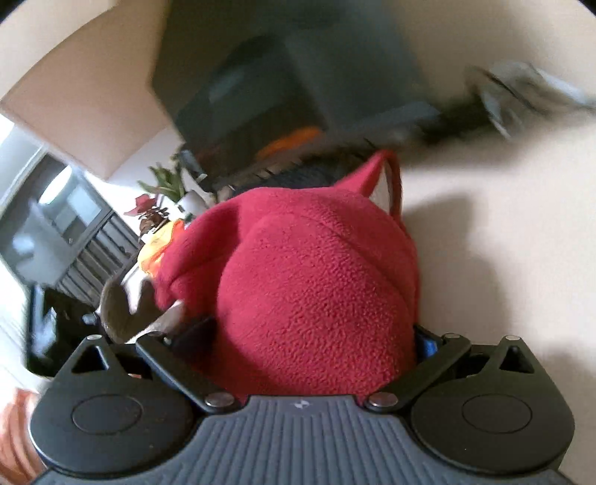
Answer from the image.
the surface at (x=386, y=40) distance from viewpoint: 0.17 metres
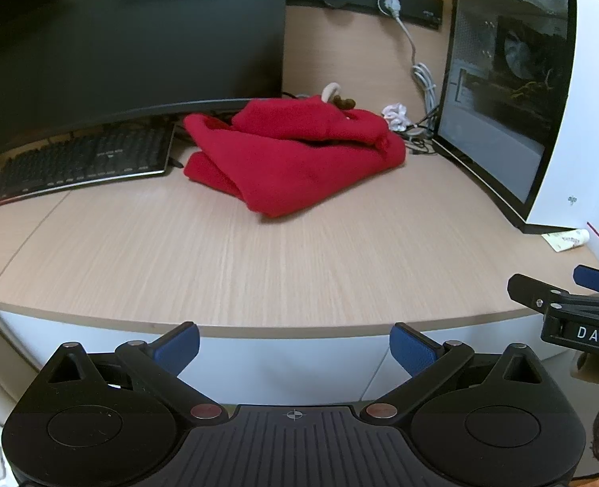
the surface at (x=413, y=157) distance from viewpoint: 0.59 metres
